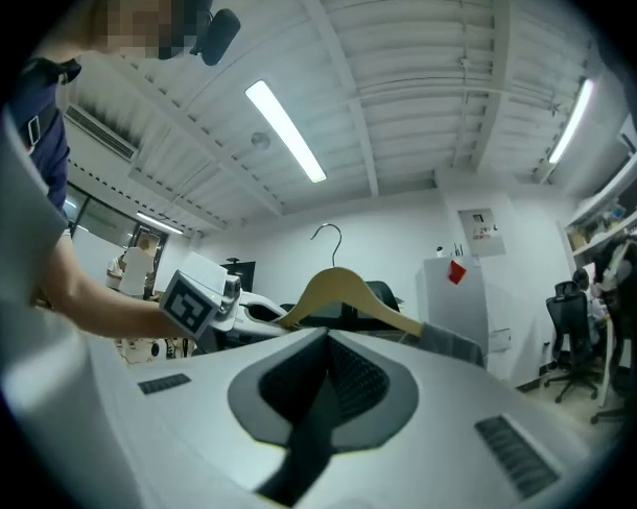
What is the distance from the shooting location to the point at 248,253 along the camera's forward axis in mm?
2826

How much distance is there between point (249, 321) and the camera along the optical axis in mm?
197

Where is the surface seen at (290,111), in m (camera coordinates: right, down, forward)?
(-0.290, -1.430, 1.230)

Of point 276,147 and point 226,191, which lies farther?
point 226,191

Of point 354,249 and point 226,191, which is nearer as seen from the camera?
point 354,249

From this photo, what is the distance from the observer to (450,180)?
1518 mm

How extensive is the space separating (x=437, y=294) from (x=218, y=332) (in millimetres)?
1358

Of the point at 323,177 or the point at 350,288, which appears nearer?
the point at 350,288

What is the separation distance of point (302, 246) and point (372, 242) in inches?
40.68

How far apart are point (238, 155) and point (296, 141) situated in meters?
1.041

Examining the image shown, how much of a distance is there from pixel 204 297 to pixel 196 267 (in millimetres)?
51

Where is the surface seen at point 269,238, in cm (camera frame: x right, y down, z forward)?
(-86.4, -28.7, 272.7)

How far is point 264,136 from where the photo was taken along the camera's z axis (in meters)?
1.196

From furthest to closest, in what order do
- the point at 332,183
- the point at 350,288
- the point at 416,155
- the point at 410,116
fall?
the point at 332,183 > the point at 416,155 > the point at 410,116 > the point at 350,288

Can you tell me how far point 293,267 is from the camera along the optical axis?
2.319 meters

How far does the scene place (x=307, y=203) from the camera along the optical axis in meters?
2.621

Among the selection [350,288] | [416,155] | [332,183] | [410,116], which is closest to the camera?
[350,288]

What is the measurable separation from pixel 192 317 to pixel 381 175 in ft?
7.905

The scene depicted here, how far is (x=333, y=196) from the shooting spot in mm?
2440

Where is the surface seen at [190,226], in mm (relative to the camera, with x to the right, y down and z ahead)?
(-3581, -760, 3696)

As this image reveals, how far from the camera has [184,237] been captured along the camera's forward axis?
3815 mm

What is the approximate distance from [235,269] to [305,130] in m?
2.124

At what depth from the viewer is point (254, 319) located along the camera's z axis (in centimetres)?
20.7
